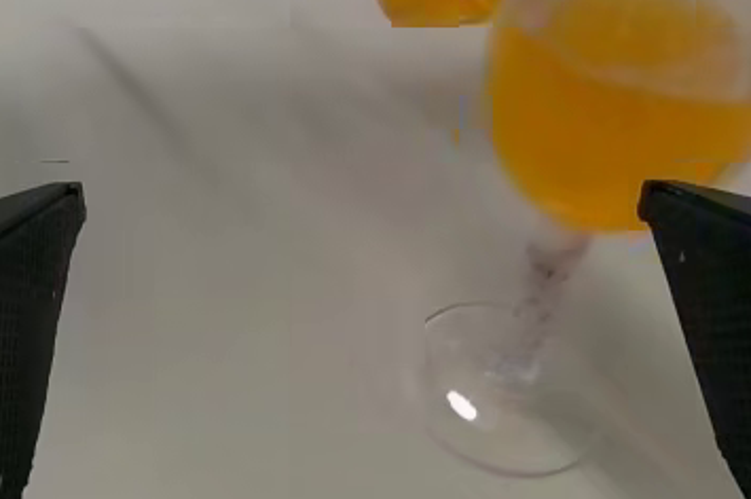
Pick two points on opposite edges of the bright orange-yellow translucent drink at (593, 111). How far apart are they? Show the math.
Real size ~ 6.3 cm
Edge pixels: (504, 164), (737, 29)
Size in pixels = sqrt((737 - 504)**2 + (164 - 29)**2) = 269 px
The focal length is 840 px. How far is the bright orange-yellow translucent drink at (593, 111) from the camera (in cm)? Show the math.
Distance from the camera = focal length * real size / size in pixels = 840 * 6.3 / 269 = 19.7 cm
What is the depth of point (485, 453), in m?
0.25
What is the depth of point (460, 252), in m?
0.32
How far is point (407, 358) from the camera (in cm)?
28.0
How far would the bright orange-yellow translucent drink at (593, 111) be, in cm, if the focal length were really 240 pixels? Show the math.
Distance from the camera = focal length * real size / size in pixels = 240 * 6.3 / 269 = 5.6 cm
